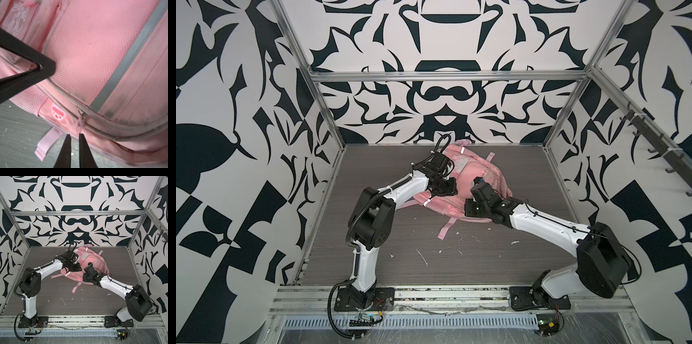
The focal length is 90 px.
| estimated depth of the loose pink strap at (47,139) (cm) | 20.5 |
| hand lateral shift for the loose pink strap at (47,139) (cm) | left by 6.0 |
| the loose pink strap at (47,139) vertical offset from gripper line, tool frame (cm) | down by 10.5 |
